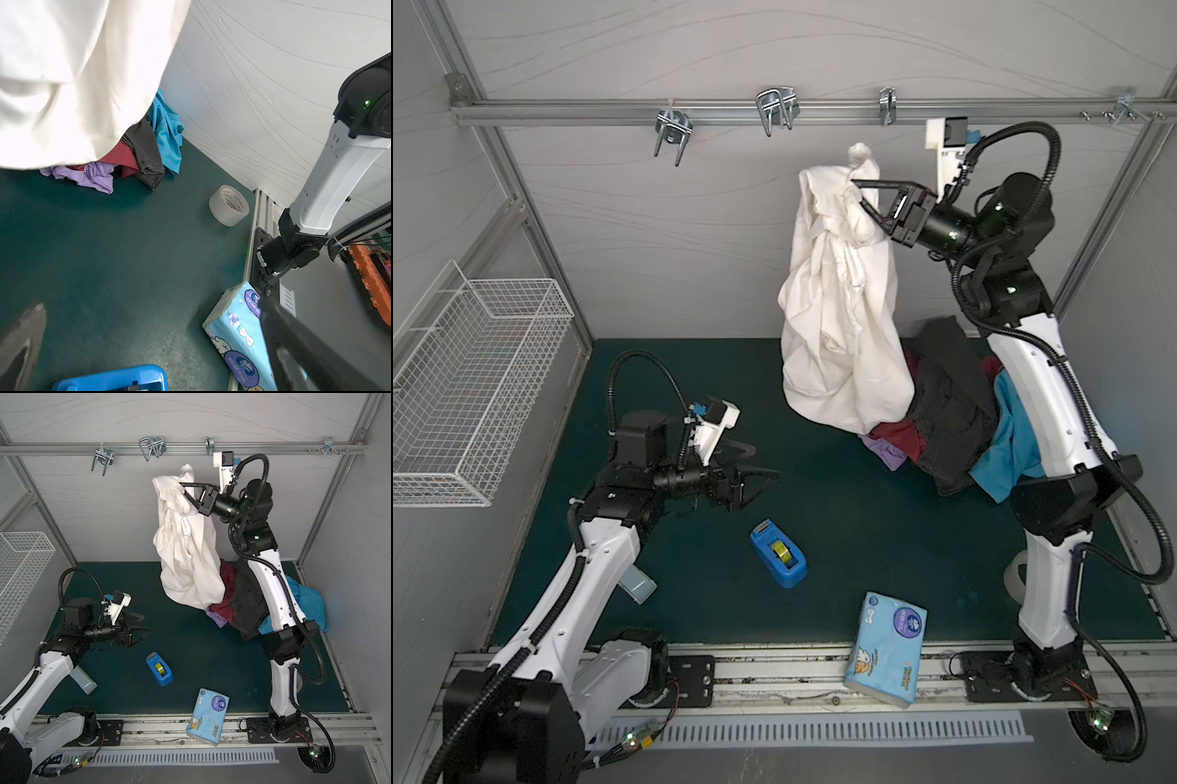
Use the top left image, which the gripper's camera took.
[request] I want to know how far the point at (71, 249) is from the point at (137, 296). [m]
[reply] 0.122 m
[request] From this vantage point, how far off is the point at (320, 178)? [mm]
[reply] 396 mm
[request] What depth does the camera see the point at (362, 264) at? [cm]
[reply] 90.2 cm
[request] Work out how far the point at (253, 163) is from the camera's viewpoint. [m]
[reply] 0.829 m
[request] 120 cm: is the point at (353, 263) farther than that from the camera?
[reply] no
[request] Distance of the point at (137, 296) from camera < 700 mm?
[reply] yes
